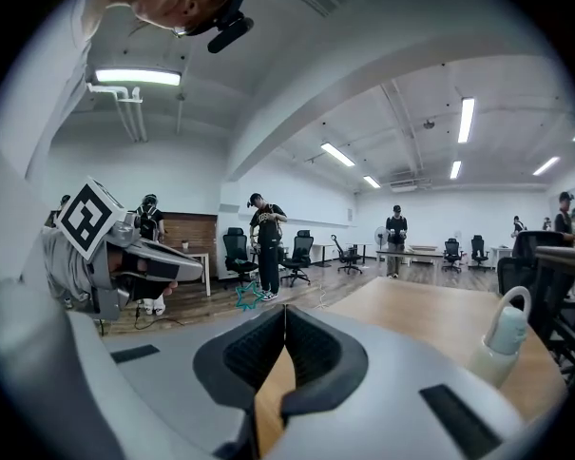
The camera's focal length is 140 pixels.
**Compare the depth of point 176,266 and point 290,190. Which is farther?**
point 290,190

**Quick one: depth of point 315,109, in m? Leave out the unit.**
1.04

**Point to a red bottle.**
Not in frame

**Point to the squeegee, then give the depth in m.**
Not in the image

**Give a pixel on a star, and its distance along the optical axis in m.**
246,296, 2.15 m

